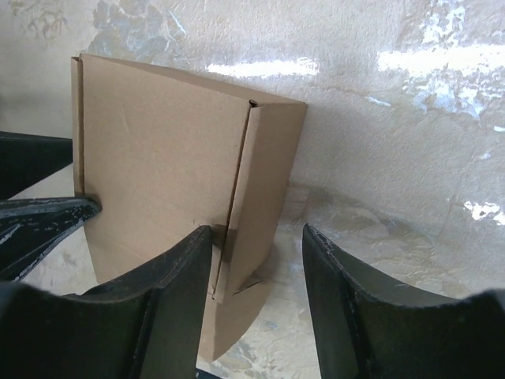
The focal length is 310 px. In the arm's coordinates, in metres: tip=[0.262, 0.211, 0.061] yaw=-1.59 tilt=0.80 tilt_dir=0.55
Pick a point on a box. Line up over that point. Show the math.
Box: at (179, 150)
Where the gripper would land: (295, 207)
Gap right in the image ≈ -0.033 m
Gap up in the image ≈ 0.038 m
Image right, in the arm's axes = (cos(yaw), sin(yaw)) = (cos(-1.59), sin(-1.59)) = (-0.019, -1.000)
Image up, in the arm's axes = (-sin(yaw), cos(yaw)) = (1.000, -0.019)
Move = gap right * image right + gap up * image up = -0.033 * (-0.019, -1.000) + 0.038 * (1.000, -0.019) = (0.039, 0.032) m
Target = tip + move = (0.262, 0.211) + (0.039, 0.032) = (0.301, 0.243) m
Length of the move = sqrt(0.039^2 + 0.032^2) = 0.050 m
Already lined up (within 0.02 m)? 0.050 >= 0.02, so no
